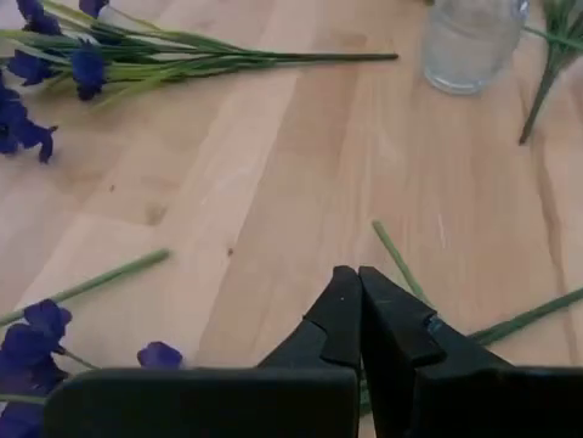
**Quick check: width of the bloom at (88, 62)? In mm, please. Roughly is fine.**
19 millimetres.

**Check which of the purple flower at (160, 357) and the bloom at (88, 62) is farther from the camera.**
The bloom.

